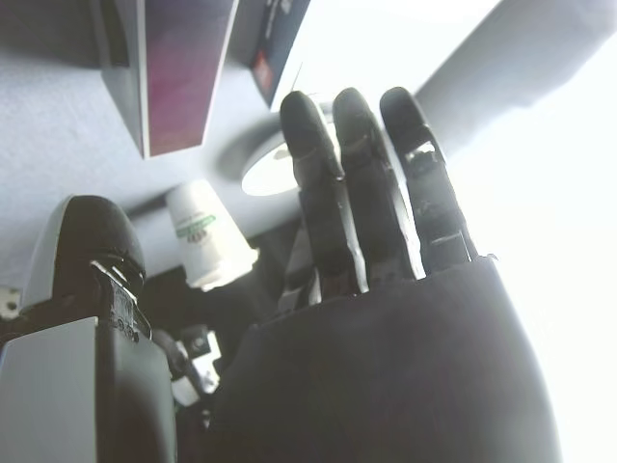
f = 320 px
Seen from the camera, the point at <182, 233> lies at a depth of 40.8 cm.
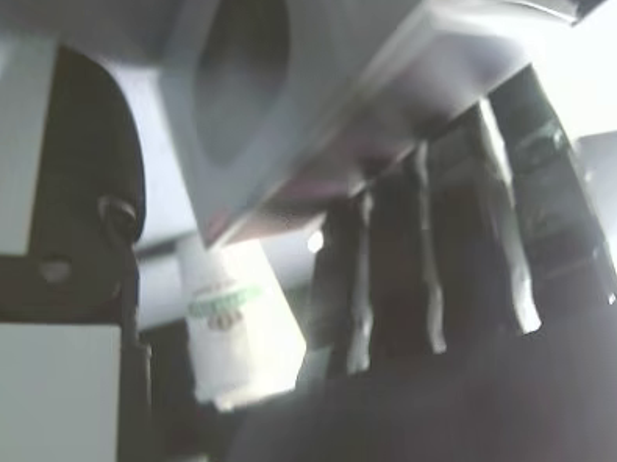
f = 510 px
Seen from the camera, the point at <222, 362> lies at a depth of 37.8 cm.
